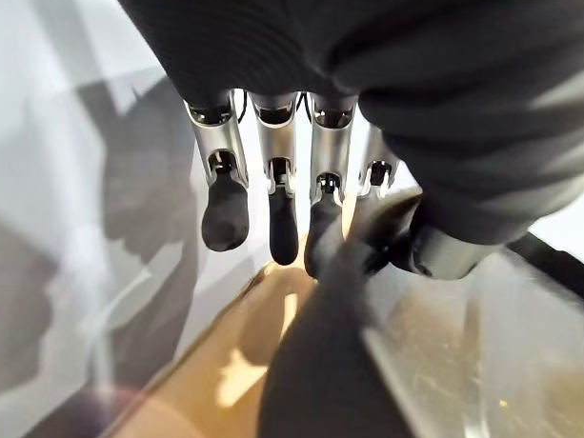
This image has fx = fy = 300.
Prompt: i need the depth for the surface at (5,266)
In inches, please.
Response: 3.3 in

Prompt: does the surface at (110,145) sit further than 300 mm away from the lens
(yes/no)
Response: no

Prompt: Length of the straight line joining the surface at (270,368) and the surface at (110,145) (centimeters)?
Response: 10.0 cm

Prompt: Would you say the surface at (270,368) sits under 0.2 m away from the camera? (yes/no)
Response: yes

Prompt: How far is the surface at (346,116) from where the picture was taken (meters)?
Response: 0.112 m

